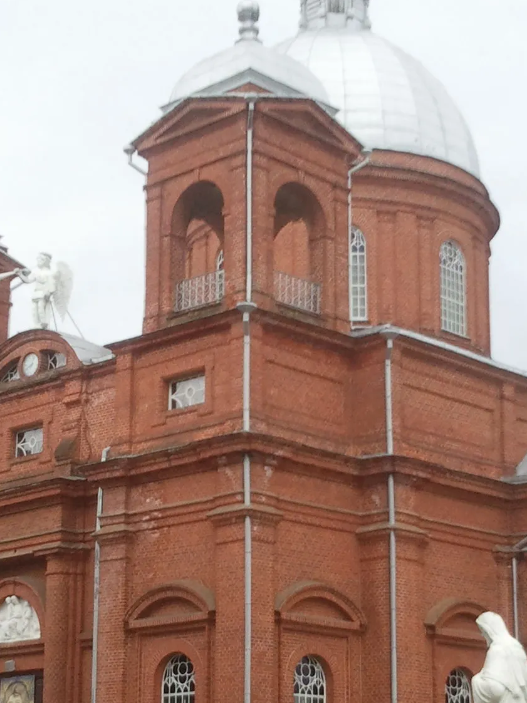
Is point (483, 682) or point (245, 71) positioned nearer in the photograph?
point (483, 682)

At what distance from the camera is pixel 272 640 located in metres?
25.9

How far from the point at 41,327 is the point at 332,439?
710 centimetres

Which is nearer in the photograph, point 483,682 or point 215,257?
point 483,682

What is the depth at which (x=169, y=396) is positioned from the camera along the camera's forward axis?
2830 centimetres

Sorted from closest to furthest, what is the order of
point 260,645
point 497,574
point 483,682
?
1. point 483,682
2. point 260,645
3. point 497,574

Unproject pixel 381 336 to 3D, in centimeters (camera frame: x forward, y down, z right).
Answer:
(2870, -26, 209)

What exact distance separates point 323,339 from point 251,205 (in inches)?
105

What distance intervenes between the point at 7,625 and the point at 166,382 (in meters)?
5.98

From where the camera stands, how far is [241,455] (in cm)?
2625

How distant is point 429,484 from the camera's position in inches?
1140

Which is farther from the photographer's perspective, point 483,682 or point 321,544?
point 321,544

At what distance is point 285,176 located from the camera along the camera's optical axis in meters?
29.0

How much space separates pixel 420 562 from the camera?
28196 mm

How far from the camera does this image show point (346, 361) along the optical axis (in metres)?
29.0

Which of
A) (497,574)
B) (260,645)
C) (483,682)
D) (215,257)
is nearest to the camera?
(483,682)

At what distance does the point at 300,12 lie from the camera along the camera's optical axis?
4149 centimetres

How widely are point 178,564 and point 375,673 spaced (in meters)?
3.84

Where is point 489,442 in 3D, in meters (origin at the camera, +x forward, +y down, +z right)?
(31.16, 1.74, 4.35)

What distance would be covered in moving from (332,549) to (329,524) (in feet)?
1.44

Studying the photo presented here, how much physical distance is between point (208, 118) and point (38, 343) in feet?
19.8

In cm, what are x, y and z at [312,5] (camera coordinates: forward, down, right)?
(4121, -870, 123)

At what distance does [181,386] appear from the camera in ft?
92.4
